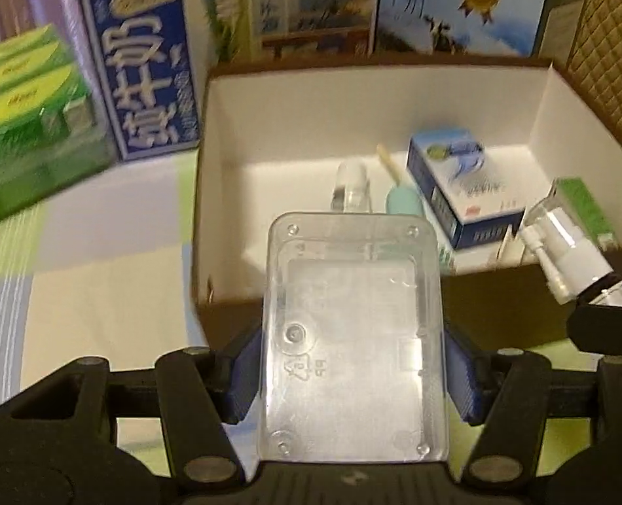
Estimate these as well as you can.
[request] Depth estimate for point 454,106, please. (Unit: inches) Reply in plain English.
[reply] Point 454,106 has a depth from the camera of 17.8 in.
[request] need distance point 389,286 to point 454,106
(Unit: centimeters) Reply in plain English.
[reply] The Euclidean distance from point 389,286 to point 454,106 measures 37.0 cm.
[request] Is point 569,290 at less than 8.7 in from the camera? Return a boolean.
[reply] true
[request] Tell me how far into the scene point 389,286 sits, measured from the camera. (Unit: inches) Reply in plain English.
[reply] The distance between the lens and point 389,286 is 5.4 in.
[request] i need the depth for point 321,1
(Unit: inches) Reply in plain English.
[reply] The distance from the camera to point 321,1 is 16.0 in.
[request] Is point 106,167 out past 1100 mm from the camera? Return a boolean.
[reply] false
